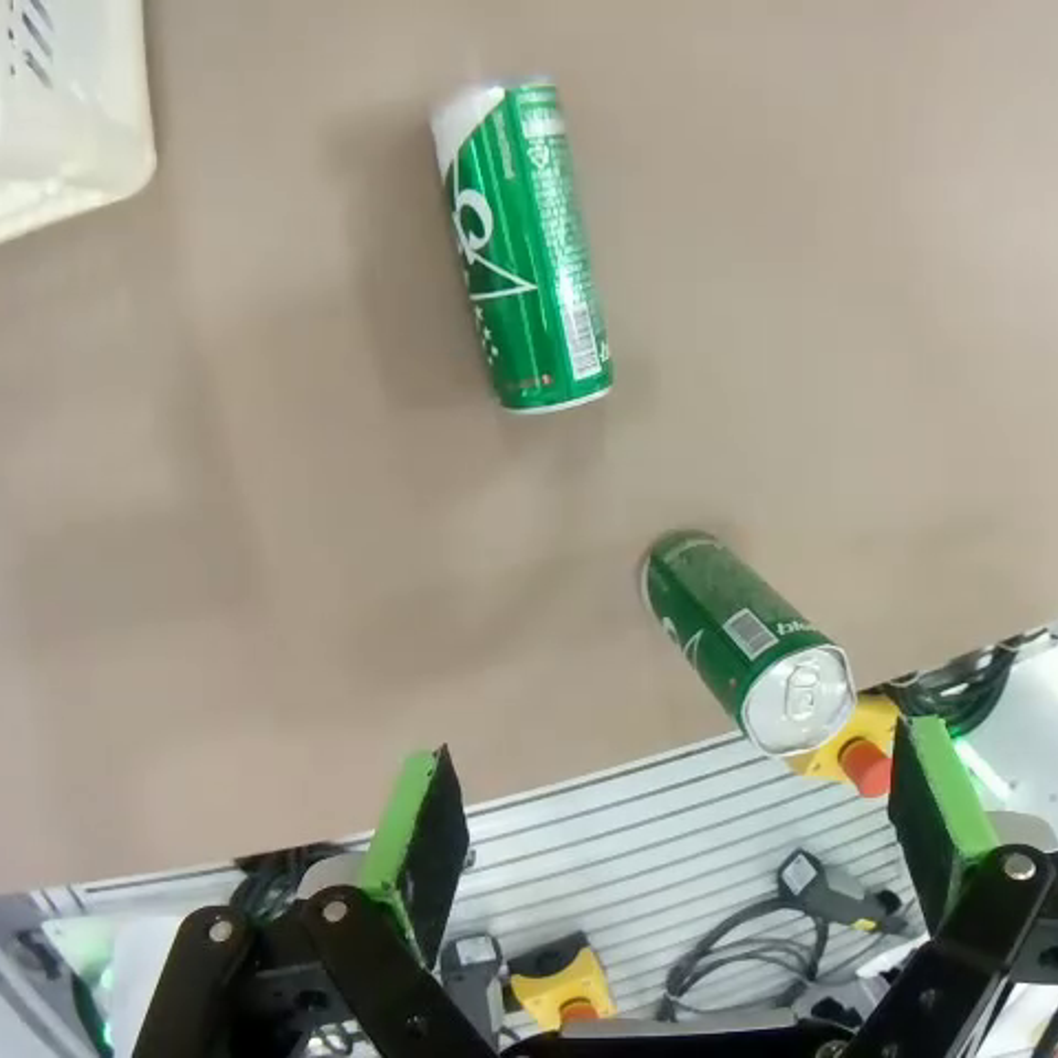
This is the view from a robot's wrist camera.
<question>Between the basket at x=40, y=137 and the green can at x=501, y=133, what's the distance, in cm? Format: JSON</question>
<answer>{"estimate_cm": 19.3}</answer>
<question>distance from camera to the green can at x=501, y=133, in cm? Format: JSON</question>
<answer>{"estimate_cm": 28.1}</answer>
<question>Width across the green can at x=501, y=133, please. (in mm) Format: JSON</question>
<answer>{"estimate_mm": 51}</answer>
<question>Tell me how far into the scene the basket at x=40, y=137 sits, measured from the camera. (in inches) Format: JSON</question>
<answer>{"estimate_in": 8.8}</answer>
